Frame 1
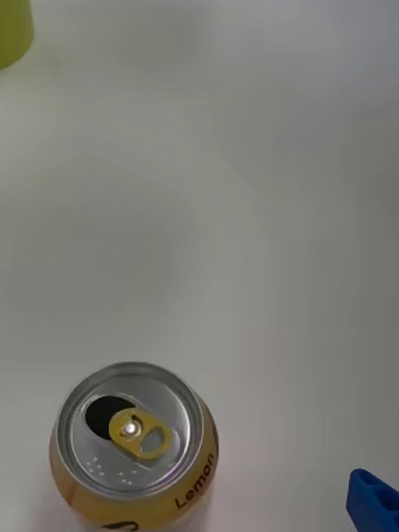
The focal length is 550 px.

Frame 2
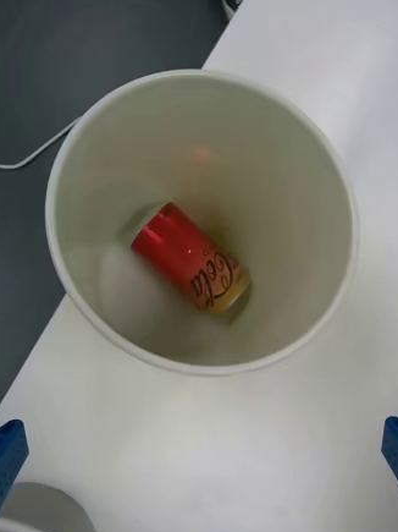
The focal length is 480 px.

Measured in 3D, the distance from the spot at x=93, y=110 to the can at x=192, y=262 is 7.5 inches.
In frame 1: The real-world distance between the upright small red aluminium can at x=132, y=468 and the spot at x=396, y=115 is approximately 18.1 inches.
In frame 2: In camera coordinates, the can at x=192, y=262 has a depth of 18.5 inches.
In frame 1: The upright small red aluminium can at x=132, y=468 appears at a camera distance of 7.3 inches.
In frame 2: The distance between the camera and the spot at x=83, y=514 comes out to 17.8 inches.
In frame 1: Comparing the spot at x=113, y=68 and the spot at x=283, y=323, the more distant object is the spot at x=113, y=68.
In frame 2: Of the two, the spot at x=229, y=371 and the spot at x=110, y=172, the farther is the spot at x=110, y=172.
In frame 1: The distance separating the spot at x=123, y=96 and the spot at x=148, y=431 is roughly 16.8 inches.
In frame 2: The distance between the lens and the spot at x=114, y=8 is 60.9 inches.
